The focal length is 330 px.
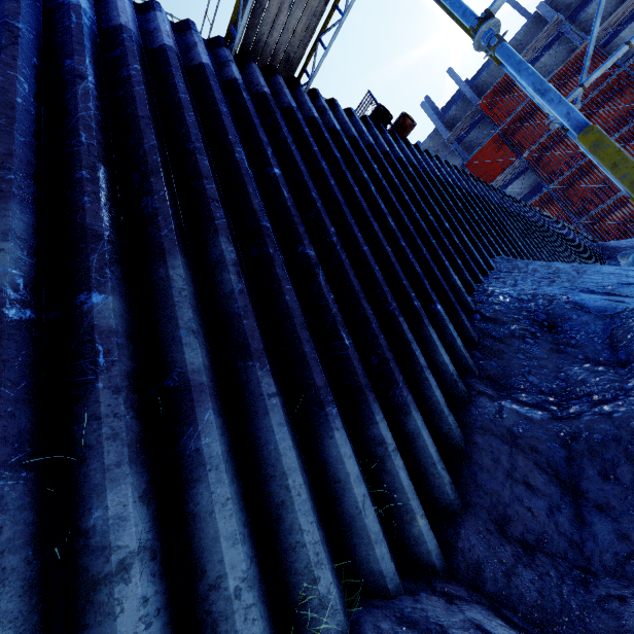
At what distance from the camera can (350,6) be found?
5275mm

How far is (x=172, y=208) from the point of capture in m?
2.91

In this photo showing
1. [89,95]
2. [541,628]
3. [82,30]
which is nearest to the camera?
[541,628]

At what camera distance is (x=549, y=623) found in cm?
198

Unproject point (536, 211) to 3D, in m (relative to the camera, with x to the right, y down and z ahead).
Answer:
(9.32, -4.48, 14.16)

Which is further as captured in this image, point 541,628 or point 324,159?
point 324,159

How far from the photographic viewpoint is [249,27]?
216 inches

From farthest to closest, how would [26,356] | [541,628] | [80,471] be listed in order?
[541,628], [26,356], [80,471]

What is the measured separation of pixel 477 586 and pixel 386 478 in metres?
0.88

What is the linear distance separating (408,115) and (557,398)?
25.8 ft

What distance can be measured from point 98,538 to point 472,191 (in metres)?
10.9

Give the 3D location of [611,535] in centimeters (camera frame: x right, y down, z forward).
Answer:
(203, 151, 228)

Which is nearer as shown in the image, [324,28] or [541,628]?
[541,628]

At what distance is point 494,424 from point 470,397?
0.44 metres

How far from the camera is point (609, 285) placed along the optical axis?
16.4ft

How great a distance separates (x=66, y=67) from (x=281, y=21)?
3.97m

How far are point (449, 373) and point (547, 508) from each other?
1.59 m

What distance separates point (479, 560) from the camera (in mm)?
2433

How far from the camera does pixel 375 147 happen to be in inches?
267

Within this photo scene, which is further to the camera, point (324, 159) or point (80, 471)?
point (324, 159)

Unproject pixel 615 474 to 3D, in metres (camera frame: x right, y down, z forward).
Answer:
(2.29, 1.21, 2.53)

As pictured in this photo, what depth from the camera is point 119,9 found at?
4133 millimetres

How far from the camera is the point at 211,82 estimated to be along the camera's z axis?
4435 millimetres
